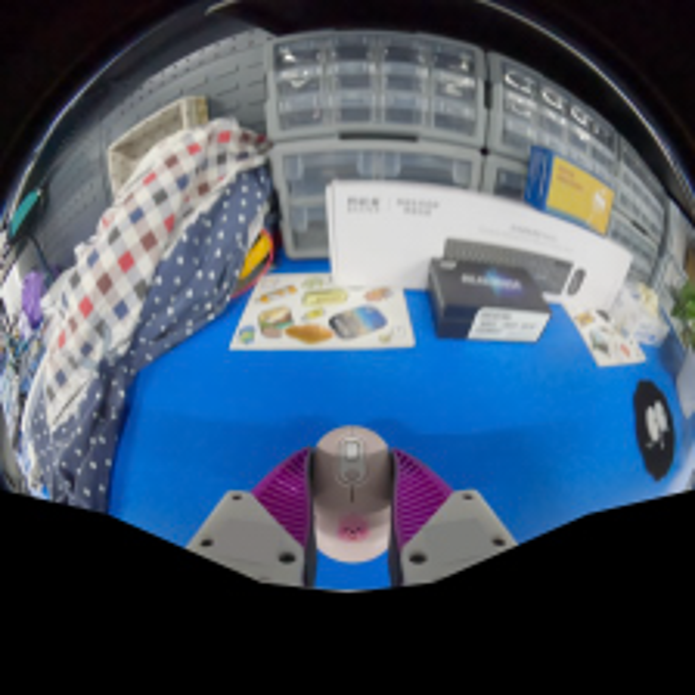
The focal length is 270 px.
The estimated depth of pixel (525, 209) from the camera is 10 in.
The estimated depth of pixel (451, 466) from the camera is 8 in.
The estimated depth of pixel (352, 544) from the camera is 5 in.
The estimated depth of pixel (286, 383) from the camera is 10 in.
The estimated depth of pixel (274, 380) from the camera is 11 in.
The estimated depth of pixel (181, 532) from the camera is 6 in.
